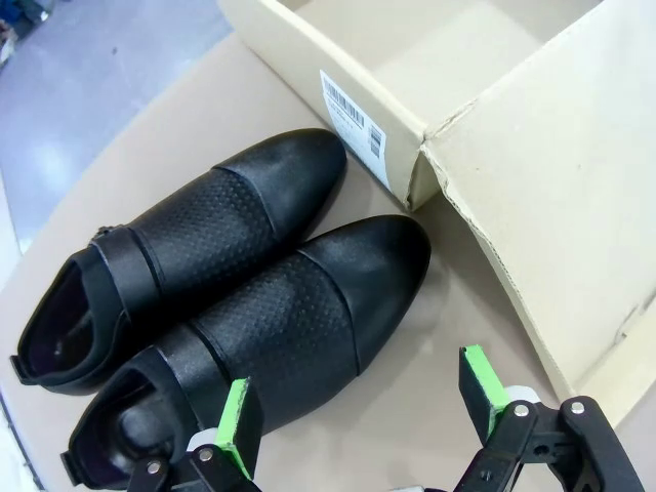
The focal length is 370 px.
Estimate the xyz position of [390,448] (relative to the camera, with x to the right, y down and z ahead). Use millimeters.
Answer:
(38, 126, 234)

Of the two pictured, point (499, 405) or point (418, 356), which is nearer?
point (499, 405)

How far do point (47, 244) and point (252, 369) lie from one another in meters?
0.282

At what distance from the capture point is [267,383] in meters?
0.194

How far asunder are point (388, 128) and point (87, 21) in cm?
242.1

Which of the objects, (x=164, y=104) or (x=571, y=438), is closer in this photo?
(x=571, y=438)

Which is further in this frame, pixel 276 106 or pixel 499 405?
pixel 276 106

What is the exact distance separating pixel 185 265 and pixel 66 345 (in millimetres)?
99

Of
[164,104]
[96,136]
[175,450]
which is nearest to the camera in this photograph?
[175,450]

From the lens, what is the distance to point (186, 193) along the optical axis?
0.721 ft

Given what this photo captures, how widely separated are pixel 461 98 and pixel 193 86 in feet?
0.748

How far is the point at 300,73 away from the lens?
20.4 cm

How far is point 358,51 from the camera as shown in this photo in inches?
10.45

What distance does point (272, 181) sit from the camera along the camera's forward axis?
0.223m

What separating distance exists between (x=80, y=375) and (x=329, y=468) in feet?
0.590

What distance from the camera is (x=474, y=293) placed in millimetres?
237

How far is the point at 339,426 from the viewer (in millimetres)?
240

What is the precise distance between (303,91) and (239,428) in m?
0.213

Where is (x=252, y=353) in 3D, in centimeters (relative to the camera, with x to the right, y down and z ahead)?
(-4.4, 4.6, 19.0)

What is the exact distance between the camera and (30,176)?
4.574ft

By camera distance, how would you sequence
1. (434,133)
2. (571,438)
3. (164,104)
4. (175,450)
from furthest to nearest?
(164,104) → (175,450) → (434,133) → (571,438)

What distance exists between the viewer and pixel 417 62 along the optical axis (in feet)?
0.844

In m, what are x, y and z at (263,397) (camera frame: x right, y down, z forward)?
(-0.040, 0.073, 0.195)
